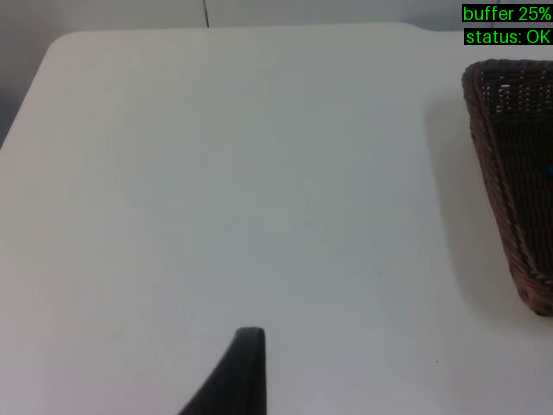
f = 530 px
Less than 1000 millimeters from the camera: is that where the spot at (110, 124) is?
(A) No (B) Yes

B

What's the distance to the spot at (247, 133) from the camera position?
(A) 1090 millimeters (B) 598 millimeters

B

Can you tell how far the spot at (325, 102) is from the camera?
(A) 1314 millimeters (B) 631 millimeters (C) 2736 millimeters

B

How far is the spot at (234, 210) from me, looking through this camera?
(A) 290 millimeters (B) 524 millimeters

B

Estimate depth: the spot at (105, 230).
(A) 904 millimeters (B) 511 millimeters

B

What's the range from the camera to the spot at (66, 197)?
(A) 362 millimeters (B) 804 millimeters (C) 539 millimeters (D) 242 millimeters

C

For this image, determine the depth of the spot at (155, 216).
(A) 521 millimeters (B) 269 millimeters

A

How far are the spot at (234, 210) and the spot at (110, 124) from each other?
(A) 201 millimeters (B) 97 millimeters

A

